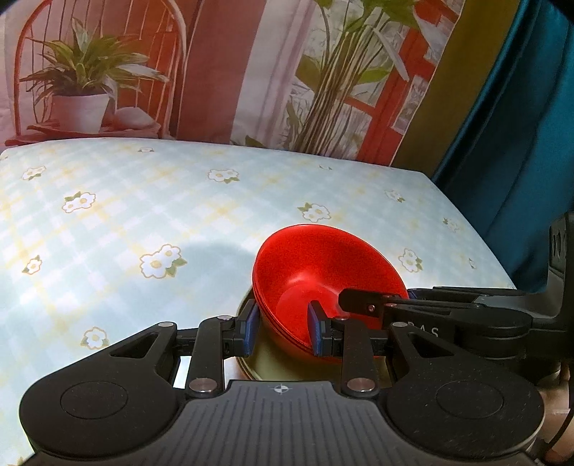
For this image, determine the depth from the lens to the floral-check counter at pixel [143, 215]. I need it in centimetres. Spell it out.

Twenty-seven centimetres.

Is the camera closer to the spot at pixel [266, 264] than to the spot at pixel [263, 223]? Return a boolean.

True

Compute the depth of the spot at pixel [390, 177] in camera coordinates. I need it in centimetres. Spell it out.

Fifty-three centimetres.

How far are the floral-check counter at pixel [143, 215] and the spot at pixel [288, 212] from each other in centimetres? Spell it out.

Eighteen centimetres.

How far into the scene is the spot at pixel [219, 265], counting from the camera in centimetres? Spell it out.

Twenty-six centimetres.

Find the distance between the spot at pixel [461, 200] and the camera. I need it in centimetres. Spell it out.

Fifty-seven centimetres.

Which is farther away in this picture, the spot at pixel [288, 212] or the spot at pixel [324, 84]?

The spot at pixel [324, 84].

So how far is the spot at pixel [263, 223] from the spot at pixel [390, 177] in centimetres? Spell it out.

Thirty-five centimetres.

